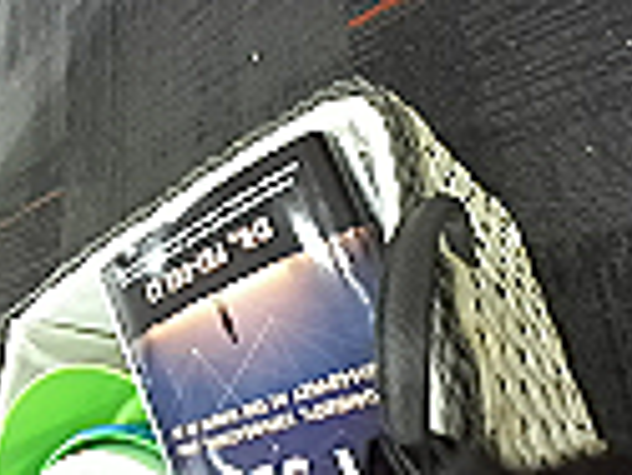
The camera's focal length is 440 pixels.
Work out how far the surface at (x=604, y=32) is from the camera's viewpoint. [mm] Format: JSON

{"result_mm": 292}

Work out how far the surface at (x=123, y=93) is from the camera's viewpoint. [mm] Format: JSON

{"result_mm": 711}

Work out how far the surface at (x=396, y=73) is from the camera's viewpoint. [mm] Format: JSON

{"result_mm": 395}

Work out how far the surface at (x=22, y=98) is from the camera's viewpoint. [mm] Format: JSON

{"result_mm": 997}

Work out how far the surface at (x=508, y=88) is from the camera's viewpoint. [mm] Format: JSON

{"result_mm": 329}

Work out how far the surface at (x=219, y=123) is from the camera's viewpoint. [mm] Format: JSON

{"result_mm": 549}

